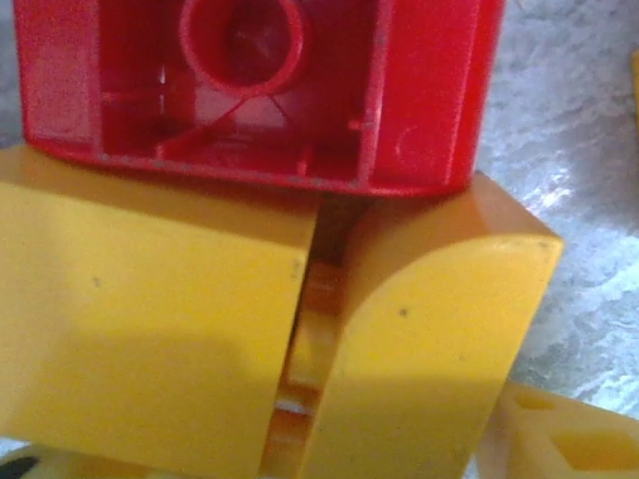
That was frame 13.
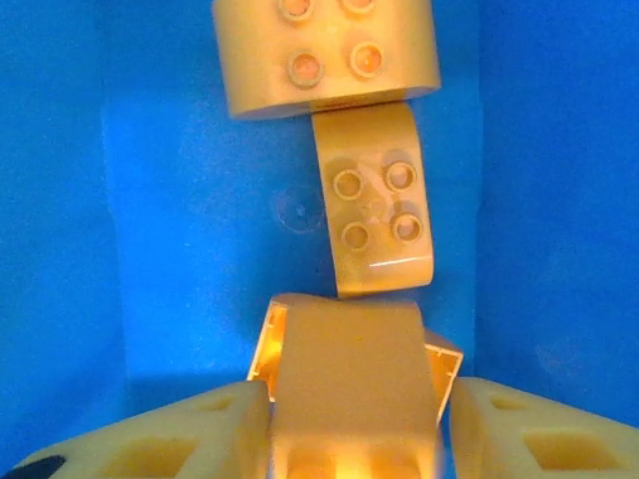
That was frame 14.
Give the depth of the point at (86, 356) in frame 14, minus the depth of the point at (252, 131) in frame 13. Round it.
8 cm

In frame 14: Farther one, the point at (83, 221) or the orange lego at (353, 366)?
the point at (83, 221)

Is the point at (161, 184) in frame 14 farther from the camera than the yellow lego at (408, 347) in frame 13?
yes

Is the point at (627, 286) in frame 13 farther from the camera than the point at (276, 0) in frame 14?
no

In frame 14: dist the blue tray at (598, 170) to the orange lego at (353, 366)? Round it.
roughly 7 cm

